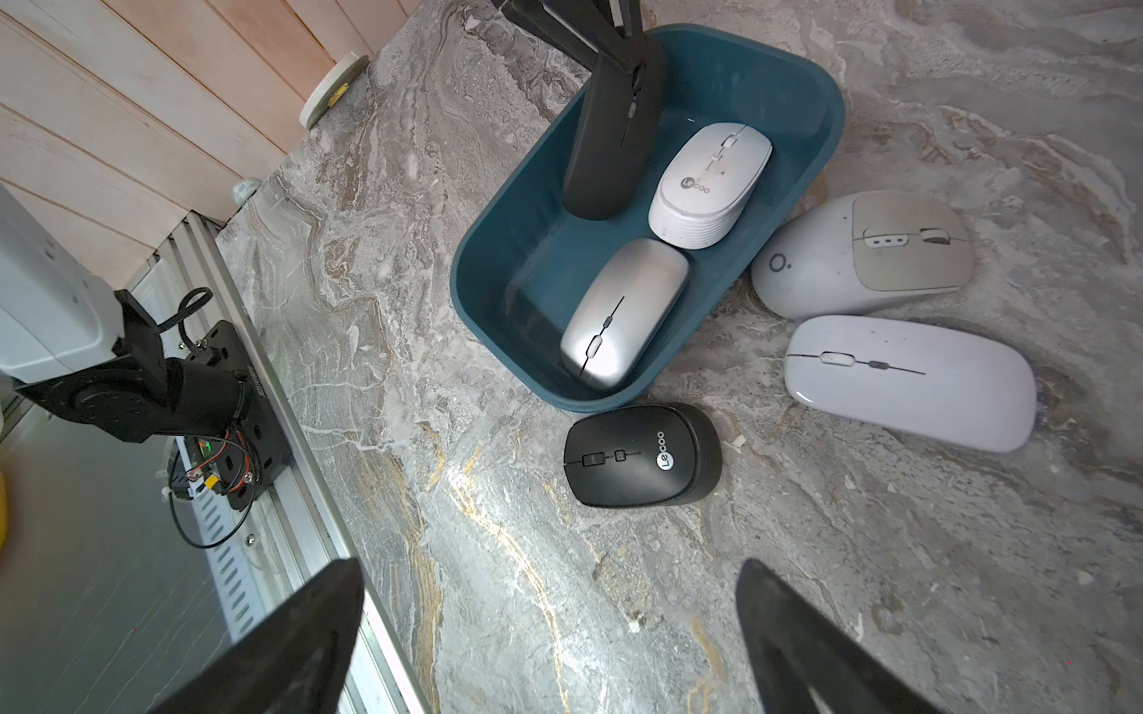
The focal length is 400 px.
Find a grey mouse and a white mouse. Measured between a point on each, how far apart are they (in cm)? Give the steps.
Grey mouse: at (637, 286), depth ≈ 27.8 cm
White mouse: at (926, 380), depth ≈ 20.9 cm
Offset across the image ≈ 14.9 cm
Depth offset = 27.8 - 20.9 = 6.9 cm
Distance = √(offset across the image² + depth offset²) = √(14.9² + 6.9²) = 16.4 cm
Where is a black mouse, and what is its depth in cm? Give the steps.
Position in the image: (640, 454)
Edges: (564, 461), (720, 450)
Apparent size = √((720 - 564)² + (461 - 450)²) = 156 px
True size ≈ 9.8 cm
Distance from the camera = focal length × true size / apparent size = 400 × 9.8 / 156 = 25.1 cm
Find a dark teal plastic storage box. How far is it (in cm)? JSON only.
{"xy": [530, 259], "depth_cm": 33.5}
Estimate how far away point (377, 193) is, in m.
0.43
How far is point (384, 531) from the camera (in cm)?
31.9
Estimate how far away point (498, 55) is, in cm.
43.0
